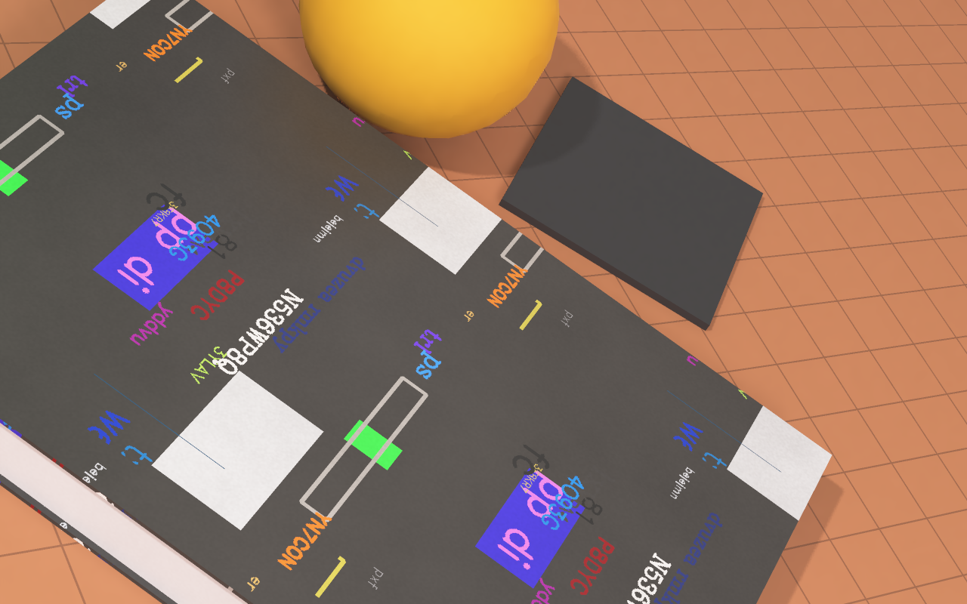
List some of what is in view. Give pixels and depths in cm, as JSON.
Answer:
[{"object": "tile", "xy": [634, 202], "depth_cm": 55.7}]

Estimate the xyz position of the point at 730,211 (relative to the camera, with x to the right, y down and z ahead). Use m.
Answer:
(0.067, -0.025, 0.573)

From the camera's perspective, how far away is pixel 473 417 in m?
0.46

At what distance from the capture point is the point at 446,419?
1.497ft

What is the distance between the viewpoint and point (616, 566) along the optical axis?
450mm

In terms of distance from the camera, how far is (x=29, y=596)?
404 millimetres

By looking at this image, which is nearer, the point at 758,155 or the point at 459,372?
the point at 459,372

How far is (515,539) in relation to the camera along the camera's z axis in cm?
44.2

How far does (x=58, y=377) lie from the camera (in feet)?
1.37

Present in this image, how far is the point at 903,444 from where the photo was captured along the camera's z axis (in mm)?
544

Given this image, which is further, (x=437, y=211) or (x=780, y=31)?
(x=780, y=31)

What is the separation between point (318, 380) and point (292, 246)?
38mm

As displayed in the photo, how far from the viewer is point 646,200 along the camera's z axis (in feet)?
1.84

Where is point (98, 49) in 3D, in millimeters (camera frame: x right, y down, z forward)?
(-89, -59, 486)

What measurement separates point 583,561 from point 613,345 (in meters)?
0.07

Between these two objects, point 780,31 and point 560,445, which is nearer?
point 560,445

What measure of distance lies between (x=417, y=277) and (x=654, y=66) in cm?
15.4

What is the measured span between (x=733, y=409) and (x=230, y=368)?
0.13 meters
